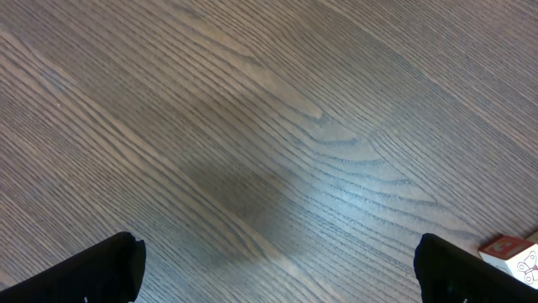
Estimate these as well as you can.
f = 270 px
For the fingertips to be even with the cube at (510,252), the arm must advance 3.7 in.
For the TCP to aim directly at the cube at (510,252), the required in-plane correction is 7.9 in to the right and 4.0 in down.
